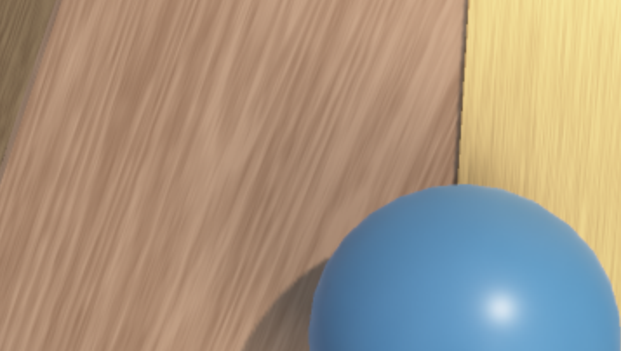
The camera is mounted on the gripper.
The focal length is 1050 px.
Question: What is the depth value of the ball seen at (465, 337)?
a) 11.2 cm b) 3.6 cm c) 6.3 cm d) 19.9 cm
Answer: d)

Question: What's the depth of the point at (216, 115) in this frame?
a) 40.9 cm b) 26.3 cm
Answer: b)

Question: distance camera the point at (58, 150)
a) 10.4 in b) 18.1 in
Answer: a)

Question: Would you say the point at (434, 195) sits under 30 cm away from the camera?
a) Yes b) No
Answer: a)

